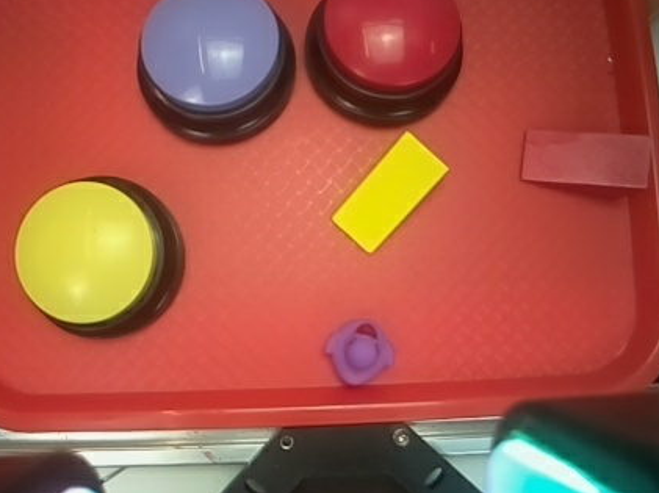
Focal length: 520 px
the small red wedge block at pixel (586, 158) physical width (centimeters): 3.0
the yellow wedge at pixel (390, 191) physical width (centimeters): 3.1
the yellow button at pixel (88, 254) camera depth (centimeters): 24.9
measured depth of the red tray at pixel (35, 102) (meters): 0.290
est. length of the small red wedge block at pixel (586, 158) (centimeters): 6.8
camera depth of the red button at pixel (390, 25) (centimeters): 25.8
